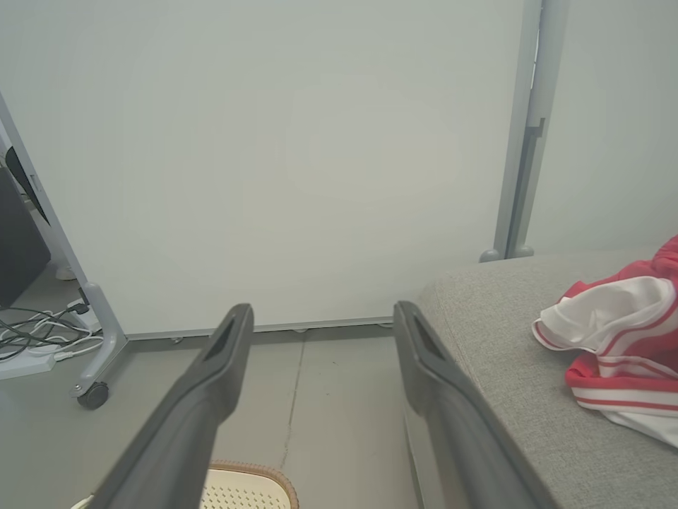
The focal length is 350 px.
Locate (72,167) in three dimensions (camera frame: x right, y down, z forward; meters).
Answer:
(-0.545, -0.179, 0.683)

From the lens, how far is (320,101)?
0.655 m

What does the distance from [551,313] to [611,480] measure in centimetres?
12.3

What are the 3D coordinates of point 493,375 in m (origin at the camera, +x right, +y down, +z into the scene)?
(0.145, 0.114, 0.324)

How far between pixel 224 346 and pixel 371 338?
0.858m

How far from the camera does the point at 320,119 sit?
669 millimetres

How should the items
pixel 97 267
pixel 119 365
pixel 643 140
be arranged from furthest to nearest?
pixel 119 365 > pixel 97 267 > pixel 643 140

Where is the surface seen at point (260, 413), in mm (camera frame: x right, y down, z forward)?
(-170, 344, 711)

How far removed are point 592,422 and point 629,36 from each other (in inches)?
27.22

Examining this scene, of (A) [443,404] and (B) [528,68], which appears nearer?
(A) [443,404]

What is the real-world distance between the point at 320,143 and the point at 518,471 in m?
0.682

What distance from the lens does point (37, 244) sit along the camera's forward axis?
1547 mm

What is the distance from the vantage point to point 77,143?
26.19 inches

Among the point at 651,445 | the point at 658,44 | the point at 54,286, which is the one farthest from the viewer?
the point at 54,286

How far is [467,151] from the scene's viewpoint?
705mm

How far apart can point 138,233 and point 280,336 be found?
44.5 cm

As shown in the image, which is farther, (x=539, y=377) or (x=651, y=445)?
(x=539, y=377)

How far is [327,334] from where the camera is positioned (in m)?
0.943

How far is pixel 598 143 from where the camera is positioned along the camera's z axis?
0.703 m

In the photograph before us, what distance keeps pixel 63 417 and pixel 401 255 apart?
34.24 inches

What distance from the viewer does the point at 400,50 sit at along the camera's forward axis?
62.7 cm

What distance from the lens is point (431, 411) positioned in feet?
0.249

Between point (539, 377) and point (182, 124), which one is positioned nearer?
point (539, 377)
